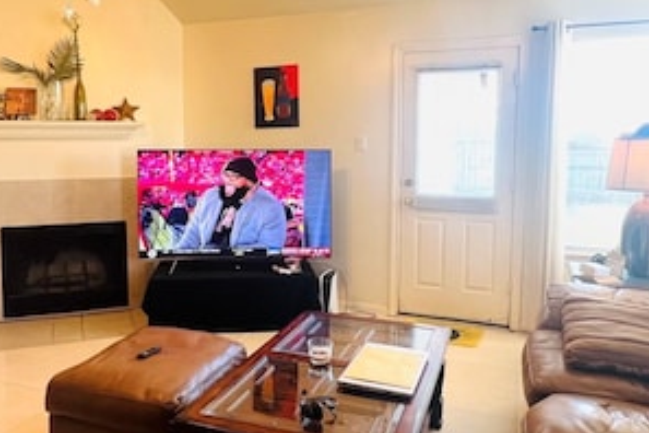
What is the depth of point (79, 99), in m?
4.07
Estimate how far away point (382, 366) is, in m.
2.08
